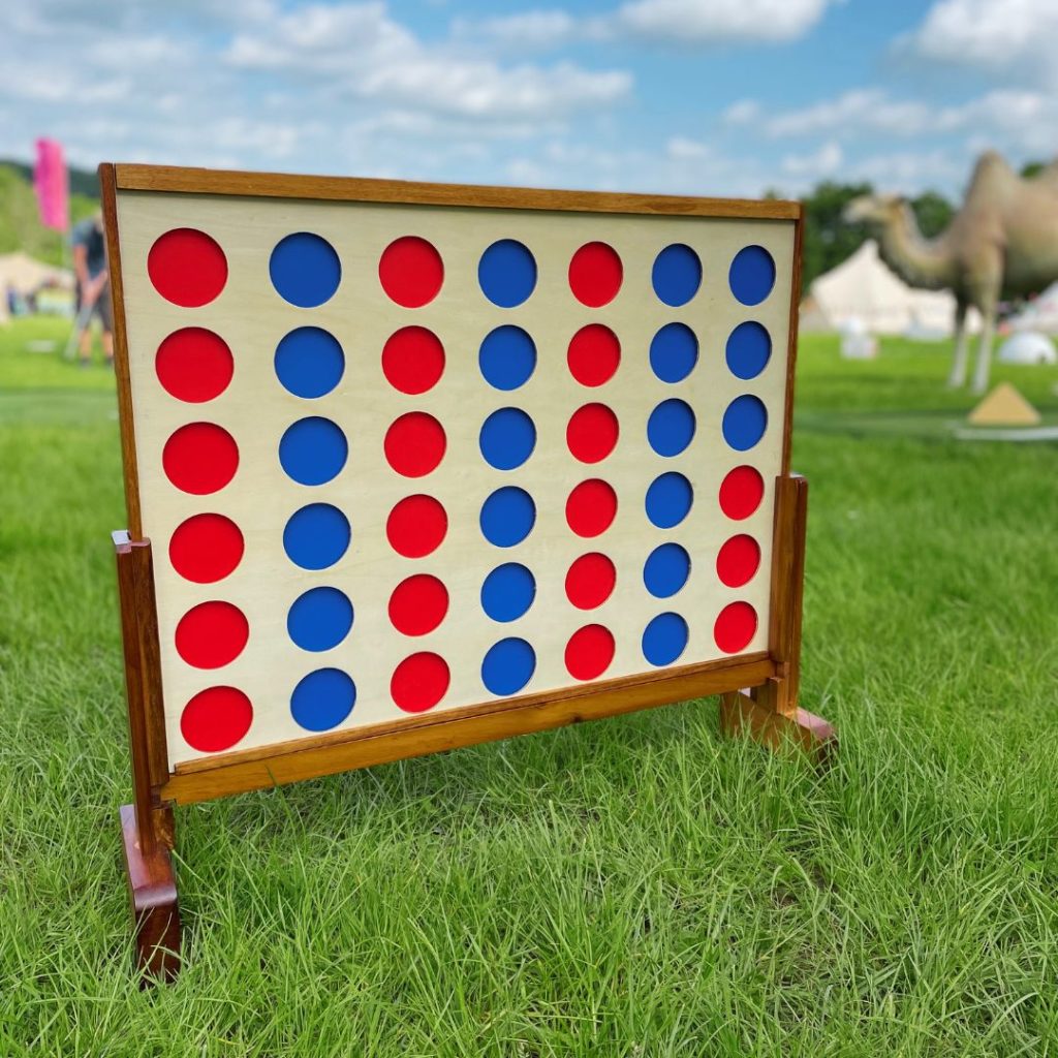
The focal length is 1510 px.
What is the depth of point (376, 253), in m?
2.269
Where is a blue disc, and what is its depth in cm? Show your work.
Pixel: (305, 270)
Endpoints: (288, 235), (321, 304)
Span in the image = √((321 − 288)² + (304 − 235)²) = 76 px
Real span ≈ 11.3 cm
Distance from the camera = focal length × real span ÷ span in the image = 1510 × 11.3 ÷ 76 = 224.5 cm
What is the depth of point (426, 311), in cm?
232.6
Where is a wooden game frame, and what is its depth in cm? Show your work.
Pixel: (455, 728)
Endpoints: (131, 741), (791, 372)
Span in the image = √((791 − 131)² + (741 − 372)²) = 756 px
Real span ≈ 119.1 cm
Distance from the camera = focal length × real span ÷ span in the image = 1510 × 119.1 ÷ 756 = 237.9 cm
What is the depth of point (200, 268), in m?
2.167
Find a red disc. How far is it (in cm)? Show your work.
Pixel: (187, 267)
Endpoints: (156, 239), (218, 293)
Span in the image = √((218 − 156)² + (293 − 239)²) = 82 px
Real span ≈ 11.8 cm
Distance from the camera = focal length × real span ÷ span in the image = 1510 × 11.8 ÷ 82 = 217.3 cm
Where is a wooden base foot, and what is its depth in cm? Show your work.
Pixel: (152, 904)
Endpoints: (133, 806), (163, 979)
Span in the image = √((163 − 133)² + (979 − 806)²) = 176 px
Real span ≈ 25.9 cm
Distance from the camera = focal length × real span ÷ span in the image = 1510 × 25.9 ÷ 176 = 222.2 cm
